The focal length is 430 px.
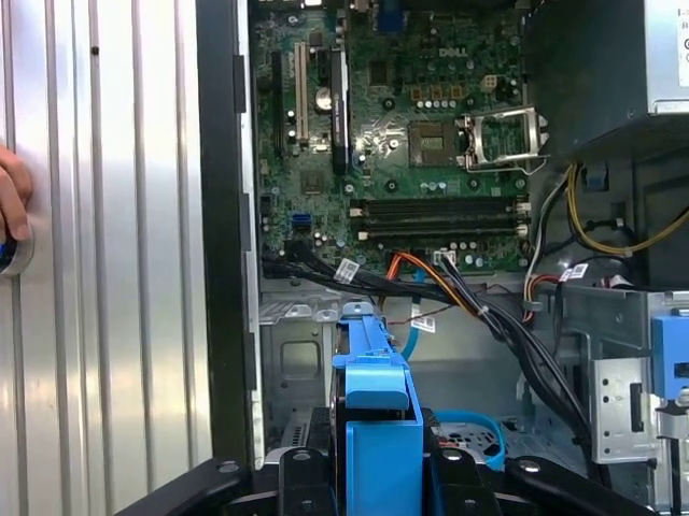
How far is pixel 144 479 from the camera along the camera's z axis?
0.398 m

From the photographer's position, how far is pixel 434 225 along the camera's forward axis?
0.379m

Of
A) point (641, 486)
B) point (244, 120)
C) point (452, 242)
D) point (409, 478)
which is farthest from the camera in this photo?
point (452, 242)

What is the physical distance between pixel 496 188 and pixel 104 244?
368mm

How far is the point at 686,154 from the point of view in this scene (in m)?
0.332

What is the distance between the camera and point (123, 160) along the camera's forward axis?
400 millimetres

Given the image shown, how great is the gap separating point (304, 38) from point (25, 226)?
1.000 feet

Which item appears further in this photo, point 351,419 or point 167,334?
point 167,334

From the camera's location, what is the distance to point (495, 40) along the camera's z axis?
1.270ft

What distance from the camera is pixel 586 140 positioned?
0.311m

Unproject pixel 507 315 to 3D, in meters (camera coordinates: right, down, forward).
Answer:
(0.129, 0.040, 0.333)

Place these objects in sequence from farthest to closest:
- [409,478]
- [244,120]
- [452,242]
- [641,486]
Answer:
[452,242], [641,486], [244,120], [409,478]

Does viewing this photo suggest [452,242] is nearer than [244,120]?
No

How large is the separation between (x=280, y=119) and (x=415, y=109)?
0.122 metres

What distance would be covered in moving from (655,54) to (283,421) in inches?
15.29

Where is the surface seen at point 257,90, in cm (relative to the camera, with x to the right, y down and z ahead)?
(-7.6, -15.7, 38.3)

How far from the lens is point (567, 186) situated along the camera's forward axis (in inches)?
14.67

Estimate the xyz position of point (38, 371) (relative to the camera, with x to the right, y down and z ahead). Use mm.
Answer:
(-285, 100, 395)

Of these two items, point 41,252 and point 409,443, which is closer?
point 409,443

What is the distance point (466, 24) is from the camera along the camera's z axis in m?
0.387

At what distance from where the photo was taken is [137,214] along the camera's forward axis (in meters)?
0.400

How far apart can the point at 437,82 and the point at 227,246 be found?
10.58 inches

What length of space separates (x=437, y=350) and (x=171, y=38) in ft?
1.284
